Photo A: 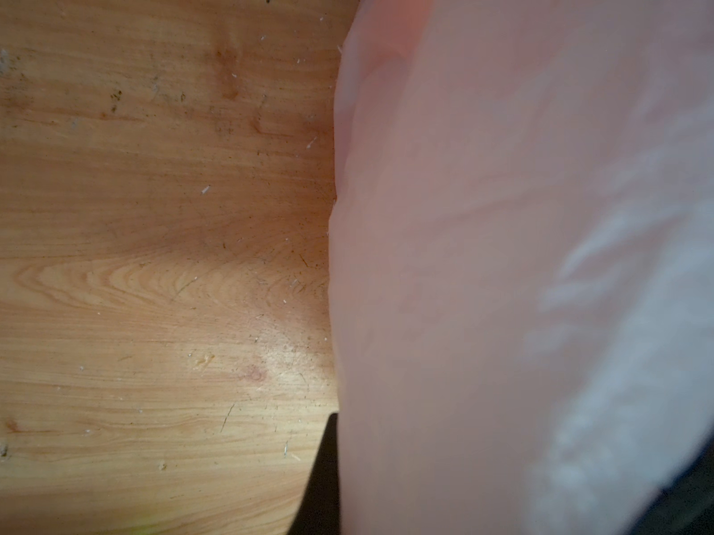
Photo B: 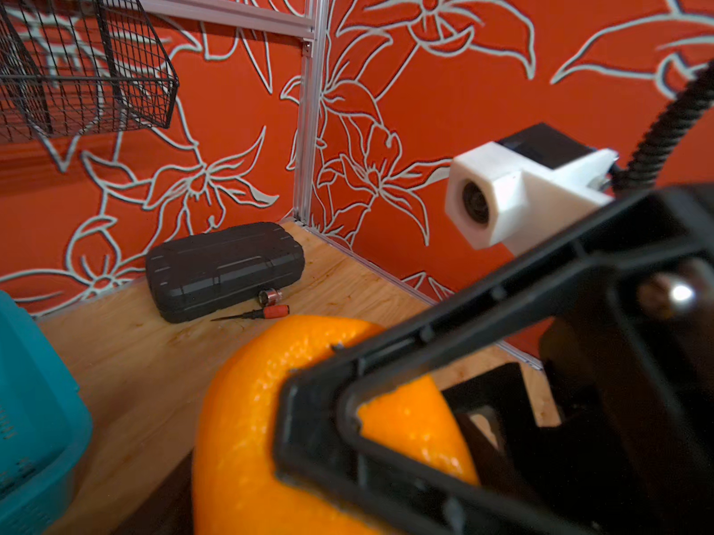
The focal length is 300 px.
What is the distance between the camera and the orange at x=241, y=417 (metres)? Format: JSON {"result_m": 0.060}
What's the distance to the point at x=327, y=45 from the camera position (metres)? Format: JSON {"result_m": 0.614}
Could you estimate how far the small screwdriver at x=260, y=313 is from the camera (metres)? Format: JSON {"result_m": 0.493}
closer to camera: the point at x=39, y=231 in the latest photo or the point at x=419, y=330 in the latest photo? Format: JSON {"result": "point at x=419, y=330 in the latest photo"}
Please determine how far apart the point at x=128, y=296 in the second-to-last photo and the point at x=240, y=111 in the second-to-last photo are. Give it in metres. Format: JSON {"result_m": 0.118}
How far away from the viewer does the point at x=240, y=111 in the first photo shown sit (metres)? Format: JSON {"result_m": 0.166}
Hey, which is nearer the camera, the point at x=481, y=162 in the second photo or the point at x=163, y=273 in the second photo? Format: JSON {"result": "point at x=481, y=162 in the second photo"}
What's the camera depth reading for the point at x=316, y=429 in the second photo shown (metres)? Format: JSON {"result_m": 0.056}
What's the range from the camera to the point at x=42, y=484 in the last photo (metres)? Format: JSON {"result_m": 0.206}
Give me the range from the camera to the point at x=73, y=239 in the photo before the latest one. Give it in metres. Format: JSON {"result_m": 0.155}
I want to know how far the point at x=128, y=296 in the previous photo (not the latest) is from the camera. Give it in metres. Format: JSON {"result_m": 0.166}
